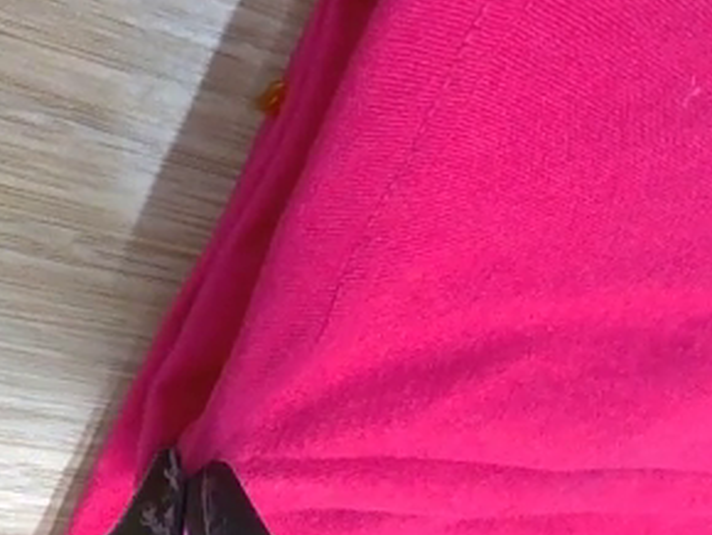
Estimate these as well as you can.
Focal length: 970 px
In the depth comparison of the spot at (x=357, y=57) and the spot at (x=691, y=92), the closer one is the spot at (x=357, y=57).
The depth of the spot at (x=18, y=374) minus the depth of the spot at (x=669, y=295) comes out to -3.1 cm.
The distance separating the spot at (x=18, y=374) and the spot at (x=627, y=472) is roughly 12.0 cm.
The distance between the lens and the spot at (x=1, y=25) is 11.2 cm.
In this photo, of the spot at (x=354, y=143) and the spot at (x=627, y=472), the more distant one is the spot at (x=627, y=472).
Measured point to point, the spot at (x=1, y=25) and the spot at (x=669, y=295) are 11.7 cm apart.
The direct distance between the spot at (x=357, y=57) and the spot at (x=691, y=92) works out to 5.3 cm.
